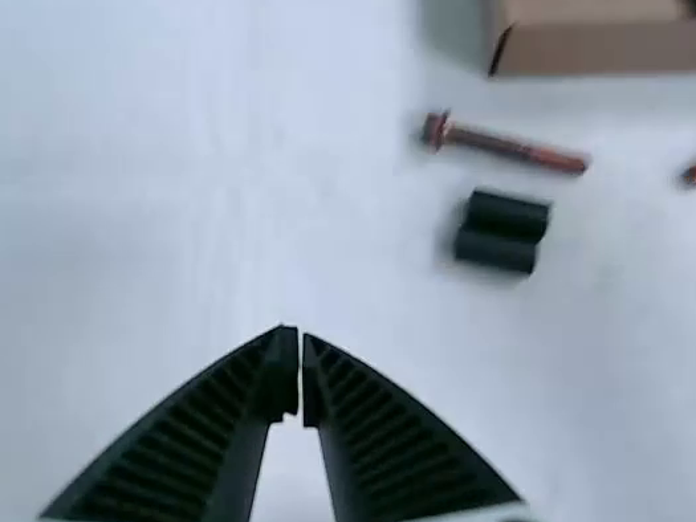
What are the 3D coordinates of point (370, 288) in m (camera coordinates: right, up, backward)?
(0.010, -0.012, -0.270)

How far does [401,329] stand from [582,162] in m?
0.107

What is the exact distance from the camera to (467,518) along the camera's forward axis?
78mm

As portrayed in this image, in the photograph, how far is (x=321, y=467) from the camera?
26.0 cm

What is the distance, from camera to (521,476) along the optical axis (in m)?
0.252

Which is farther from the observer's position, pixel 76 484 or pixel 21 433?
pixel 21 433

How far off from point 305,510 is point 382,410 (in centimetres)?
17.5

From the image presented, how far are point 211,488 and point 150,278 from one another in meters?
0.208

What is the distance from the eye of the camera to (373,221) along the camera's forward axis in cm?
27.4

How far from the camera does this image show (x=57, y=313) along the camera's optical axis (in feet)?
0.924

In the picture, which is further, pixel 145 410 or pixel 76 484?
pixel 145 410

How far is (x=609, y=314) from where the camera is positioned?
0.852 feet

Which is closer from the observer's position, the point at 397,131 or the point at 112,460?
the point at 112,460

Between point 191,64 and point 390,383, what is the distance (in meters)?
0.232

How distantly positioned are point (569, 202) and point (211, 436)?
0.708 ft

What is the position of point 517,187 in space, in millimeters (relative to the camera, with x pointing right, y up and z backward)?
(76, 33, -272)

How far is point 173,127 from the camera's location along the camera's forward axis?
0.289 m

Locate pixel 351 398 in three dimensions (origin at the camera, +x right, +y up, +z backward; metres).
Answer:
(0.001, -0.025, -0.108)

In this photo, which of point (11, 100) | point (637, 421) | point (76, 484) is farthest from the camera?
point (11, 100)

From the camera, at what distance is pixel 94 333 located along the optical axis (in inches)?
10.96

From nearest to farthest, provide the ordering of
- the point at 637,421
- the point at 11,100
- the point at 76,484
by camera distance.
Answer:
1. the point at 76,484
2. the point at 637,421
3. the point at 11,100

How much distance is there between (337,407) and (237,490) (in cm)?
2.2

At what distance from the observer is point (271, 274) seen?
0.902 ft
